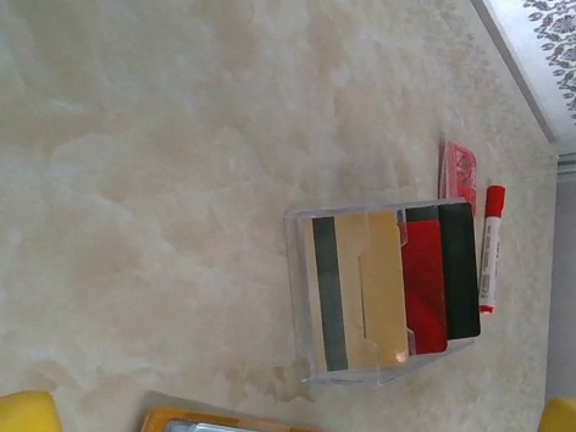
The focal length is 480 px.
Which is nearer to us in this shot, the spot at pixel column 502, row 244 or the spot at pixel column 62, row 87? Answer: the spot at pixel column 62, row 87
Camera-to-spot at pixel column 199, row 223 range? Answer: 23.8 centimetres, roughly.
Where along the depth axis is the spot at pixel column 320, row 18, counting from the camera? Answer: That's 32.3 centimetres.
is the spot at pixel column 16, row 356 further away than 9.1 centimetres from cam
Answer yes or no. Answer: yes
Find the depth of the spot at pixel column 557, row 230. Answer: Maybe 83.6 centimetres.
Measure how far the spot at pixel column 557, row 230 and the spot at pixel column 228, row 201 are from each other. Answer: Roughly 77.3 centimetres in a straight line.
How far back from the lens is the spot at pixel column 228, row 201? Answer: Estimated at 25.3 centimetres.
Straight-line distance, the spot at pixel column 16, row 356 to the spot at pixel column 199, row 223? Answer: Looks like 9.8 centimetres.
